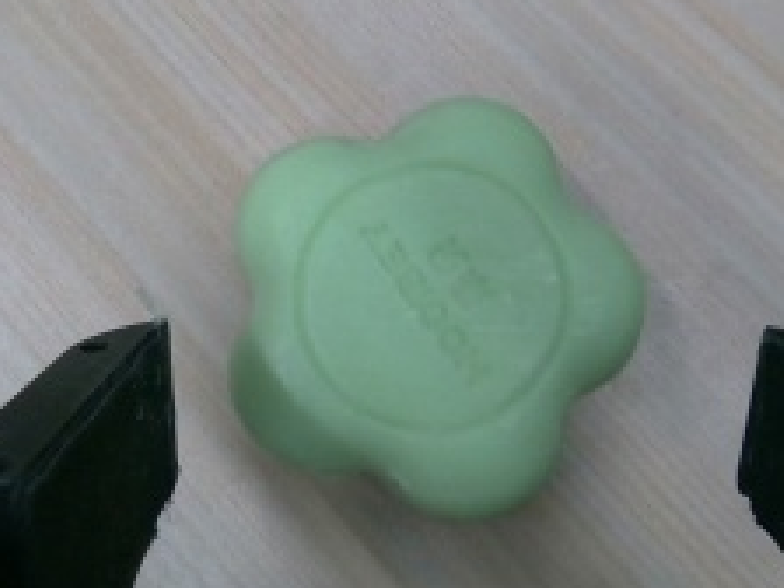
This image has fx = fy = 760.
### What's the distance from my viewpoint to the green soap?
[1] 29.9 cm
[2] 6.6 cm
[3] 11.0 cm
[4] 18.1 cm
[3]

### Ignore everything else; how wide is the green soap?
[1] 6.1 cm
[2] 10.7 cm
[1]

